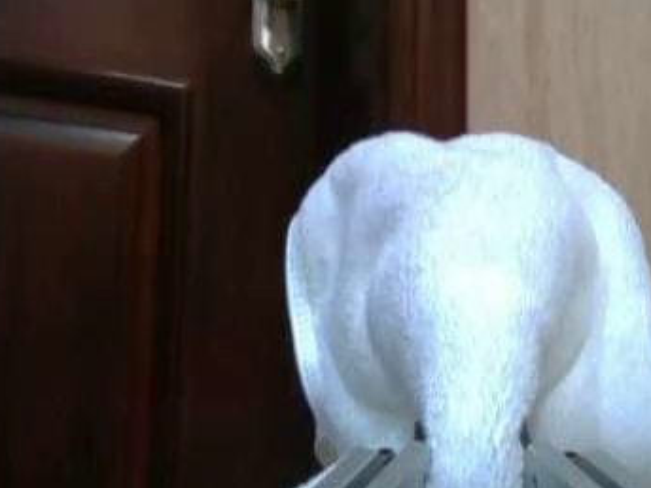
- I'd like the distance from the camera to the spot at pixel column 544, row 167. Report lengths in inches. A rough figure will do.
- About 9 inches from the camera.
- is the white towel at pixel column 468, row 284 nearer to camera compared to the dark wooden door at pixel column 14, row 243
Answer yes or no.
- yes
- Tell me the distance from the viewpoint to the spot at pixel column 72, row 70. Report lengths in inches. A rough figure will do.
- Estimated at 19 inches.
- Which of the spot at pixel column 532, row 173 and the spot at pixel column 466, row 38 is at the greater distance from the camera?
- The spot at pixel column 466, row 38, I'd say.
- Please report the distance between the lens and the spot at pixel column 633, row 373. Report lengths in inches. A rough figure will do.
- Depth: 8 inches.
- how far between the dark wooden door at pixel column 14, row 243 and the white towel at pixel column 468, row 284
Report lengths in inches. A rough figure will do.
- ~15 inches
